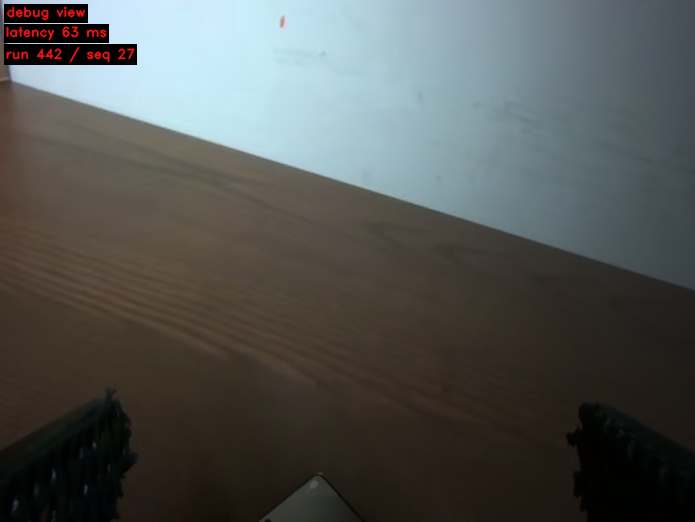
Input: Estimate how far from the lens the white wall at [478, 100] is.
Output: 21.5in
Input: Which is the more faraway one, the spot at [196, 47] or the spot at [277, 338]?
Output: The spot at [196, 47]
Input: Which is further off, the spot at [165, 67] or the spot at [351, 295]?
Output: The spot at [165, 67]
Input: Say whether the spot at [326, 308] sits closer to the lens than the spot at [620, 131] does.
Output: Yes
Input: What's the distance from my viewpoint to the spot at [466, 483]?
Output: 11.1in
